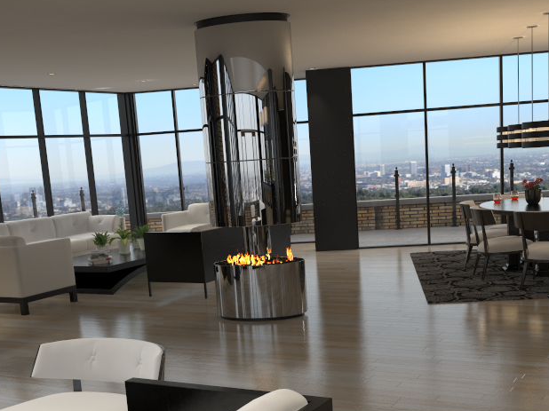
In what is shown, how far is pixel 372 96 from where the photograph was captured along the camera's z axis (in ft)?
39.7

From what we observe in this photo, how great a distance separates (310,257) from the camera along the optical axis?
11571mm

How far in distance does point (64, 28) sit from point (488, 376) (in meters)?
4.75

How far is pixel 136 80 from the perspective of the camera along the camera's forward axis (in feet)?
39.1

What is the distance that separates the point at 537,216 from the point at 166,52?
4464 millimetres

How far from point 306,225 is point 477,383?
28.7ft

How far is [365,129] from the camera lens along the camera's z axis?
1216 cm

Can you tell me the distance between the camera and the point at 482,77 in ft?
38.9

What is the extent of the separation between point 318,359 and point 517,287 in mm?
3183

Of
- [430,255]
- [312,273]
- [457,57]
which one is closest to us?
[312,273]

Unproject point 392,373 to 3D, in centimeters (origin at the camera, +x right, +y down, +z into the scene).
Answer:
(80, 114, 526)

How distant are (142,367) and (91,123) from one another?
32.4 ft

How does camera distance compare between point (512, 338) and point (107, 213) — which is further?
point (107, 213)

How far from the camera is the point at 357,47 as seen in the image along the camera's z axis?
9885mm

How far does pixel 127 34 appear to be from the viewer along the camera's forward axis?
774cm

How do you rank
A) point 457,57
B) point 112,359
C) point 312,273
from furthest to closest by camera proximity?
point 457,57 > point 312,273 > point 112,359

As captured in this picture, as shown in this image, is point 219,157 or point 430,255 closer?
point 219,157

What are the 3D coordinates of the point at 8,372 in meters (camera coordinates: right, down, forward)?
(-2.07, 1.29, 5.98)

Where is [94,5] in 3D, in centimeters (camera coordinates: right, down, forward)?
(-139, -152, 631)

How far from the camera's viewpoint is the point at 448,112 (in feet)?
39.3

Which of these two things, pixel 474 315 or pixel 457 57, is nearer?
pixel 474 315

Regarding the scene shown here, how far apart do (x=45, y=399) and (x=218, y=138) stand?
3962 mm

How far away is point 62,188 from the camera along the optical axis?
488 inches
